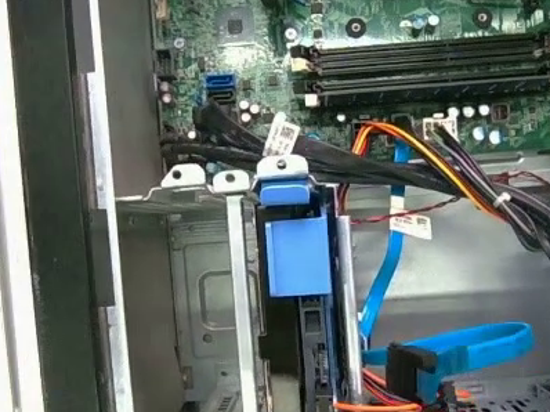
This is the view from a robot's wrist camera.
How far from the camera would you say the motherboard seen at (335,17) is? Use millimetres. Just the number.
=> 326
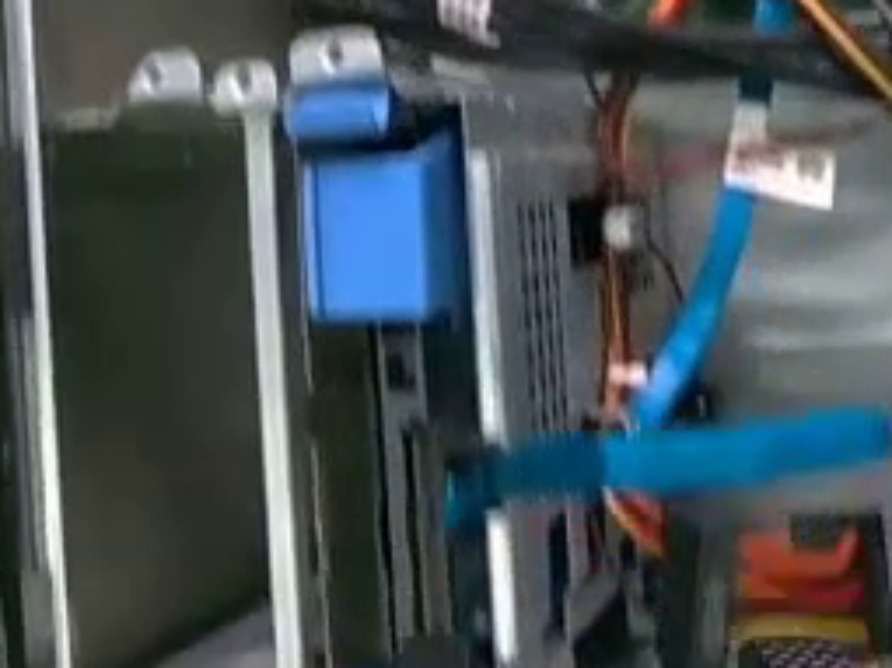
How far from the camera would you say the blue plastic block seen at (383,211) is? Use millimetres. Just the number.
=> 236
